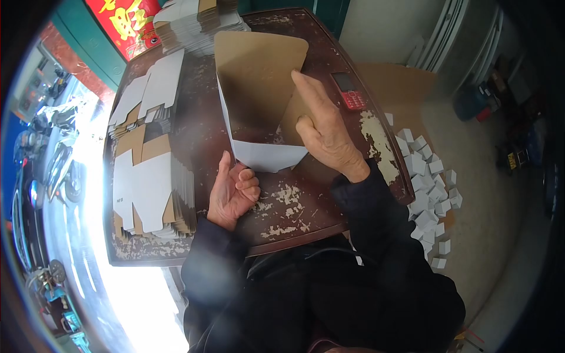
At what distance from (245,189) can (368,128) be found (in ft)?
1.111

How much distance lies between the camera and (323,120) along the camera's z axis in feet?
0.660

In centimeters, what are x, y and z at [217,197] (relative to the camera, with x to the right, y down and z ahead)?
(-10.5, 3.7, 29.8)

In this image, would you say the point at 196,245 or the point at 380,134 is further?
the point at 380,134

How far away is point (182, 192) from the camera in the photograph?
1.054 feet

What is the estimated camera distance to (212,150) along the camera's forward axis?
0.402m

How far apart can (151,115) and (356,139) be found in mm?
501

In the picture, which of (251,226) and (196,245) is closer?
(196,245)

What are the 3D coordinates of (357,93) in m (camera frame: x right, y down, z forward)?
(0.210, -0.219, 0.416)

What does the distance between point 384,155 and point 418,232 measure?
0.748 metres

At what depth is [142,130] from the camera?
333 millimetres

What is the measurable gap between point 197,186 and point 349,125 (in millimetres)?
389

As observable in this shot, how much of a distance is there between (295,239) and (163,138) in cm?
34.2

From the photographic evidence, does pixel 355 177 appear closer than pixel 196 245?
Yes

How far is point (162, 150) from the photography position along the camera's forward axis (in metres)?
0.307

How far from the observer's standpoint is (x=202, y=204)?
14.83 inches

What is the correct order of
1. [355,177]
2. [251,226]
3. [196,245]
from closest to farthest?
[355,177] → [196,245] → [251,226]

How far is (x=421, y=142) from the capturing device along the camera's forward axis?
106.2cm

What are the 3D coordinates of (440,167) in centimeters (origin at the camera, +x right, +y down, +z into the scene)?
(122.0, -6.6, 96.2)

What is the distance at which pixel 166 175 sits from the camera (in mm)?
291

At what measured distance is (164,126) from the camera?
0.383 m

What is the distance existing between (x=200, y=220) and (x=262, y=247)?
0.133 m

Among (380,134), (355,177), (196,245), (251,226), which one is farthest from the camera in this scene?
(380,134)
